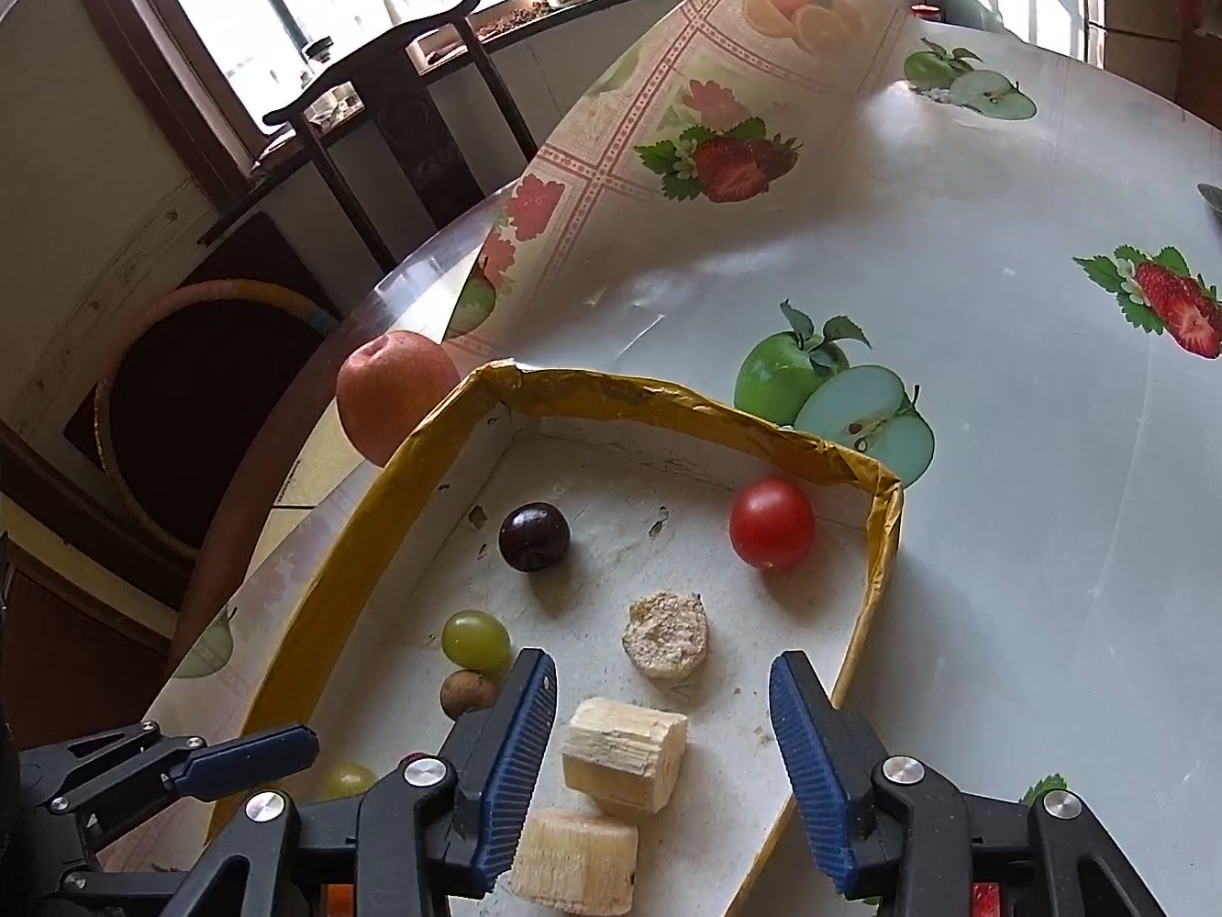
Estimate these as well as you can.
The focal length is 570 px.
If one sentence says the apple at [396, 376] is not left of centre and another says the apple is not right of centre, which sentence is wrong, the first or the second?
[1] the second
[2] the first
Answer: 2
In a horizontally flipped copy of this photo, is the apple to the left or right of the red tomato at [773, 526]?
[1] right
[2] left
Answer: 1
